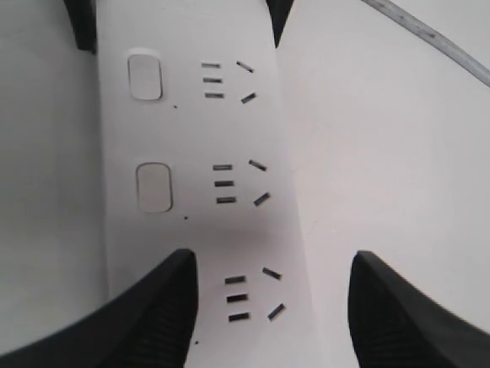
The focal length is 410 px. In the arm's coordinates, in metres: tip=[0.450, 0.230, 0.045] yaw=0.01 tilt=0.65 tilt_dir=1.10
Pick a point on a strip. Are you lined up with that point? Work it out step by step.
Strip: at (465, 63)
Spot straight below the gripper: (243, 296)
Gap right in the picture ≈ 0.152 m
Gap up in the picture ≈ 0.138 m
Picture right, in the arm's axes = (cos(yaw), sin(yaw)) = (cos(0.01), sin(0.01)) = (1.000, 0.010)
Picture up, in the arm's axes = (-sin(yaw), cos(yaw)) = (-0.010, 1.000)
Move = gap right × picture right + gap up × picture up = 0.152 × (1.000, 0.010) + 0.138 × (-0.010, 1.000) = (0.151, 0.140) m
Goal = tip + move = (0.450, 0.230) + (0.151, 0.140) = (0.601, 0.370) m
Distance to move = √(0.151² + 0.140²) = 0.206 m
Lined up (within 0.02 m)? 0.206 ≥ 0.02, so no
